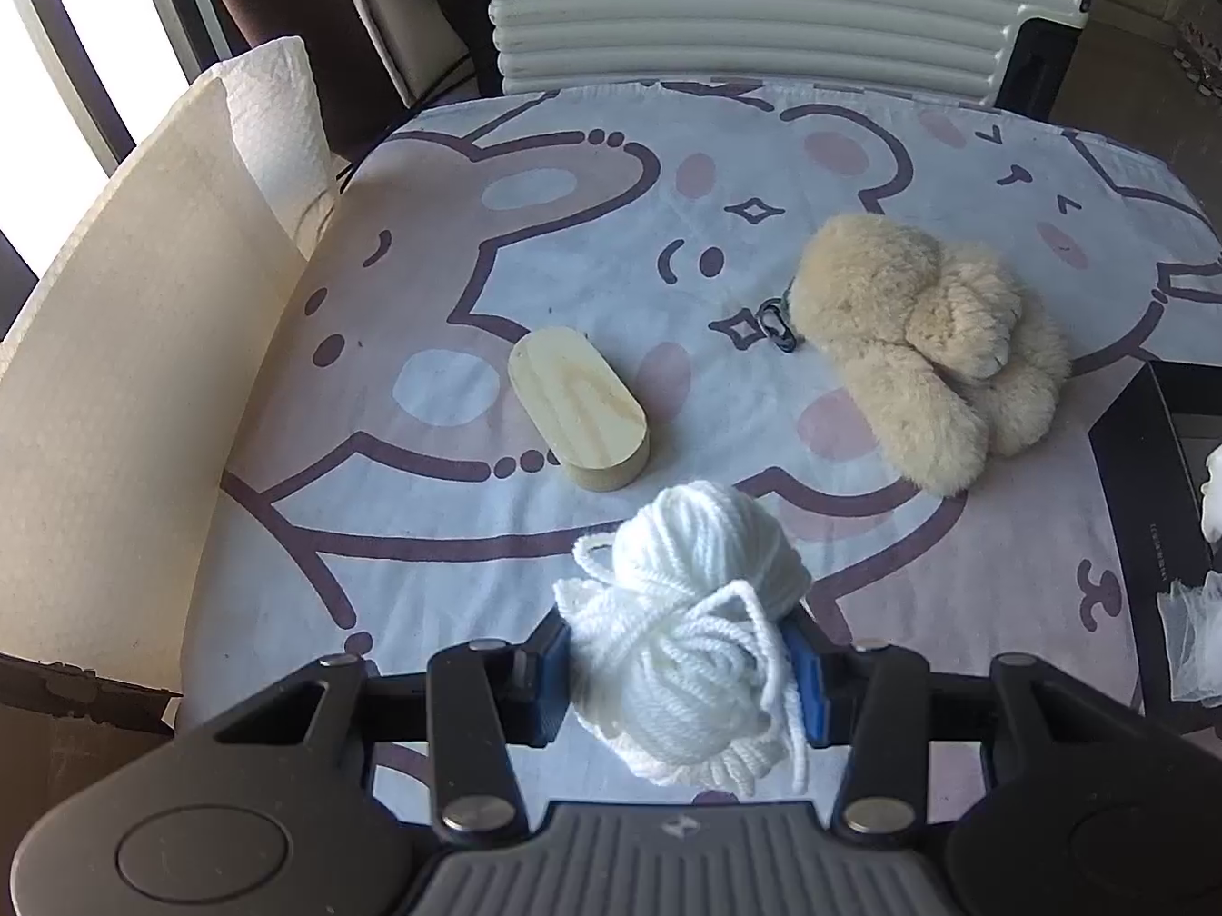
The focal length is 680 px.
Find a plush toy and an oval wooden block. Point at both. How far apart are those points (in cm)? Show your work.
Plush toy: at (955, 363), depth ≈ 29.3 cm
Oval wooden block: at (581, 408), depth ≈ 32.0 cm
Offset across the image ≈ 17.4 cm
Depth offset = 32.0 - 29.3 = 2.7 cm
Distance = √(offset across the image² + depth offset²) = √(17.4² + 2.7²) = 17.6 cm
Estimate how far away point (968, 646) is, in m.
0.28
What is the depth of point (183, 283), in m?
0.31
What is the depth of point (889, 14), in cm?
42.3
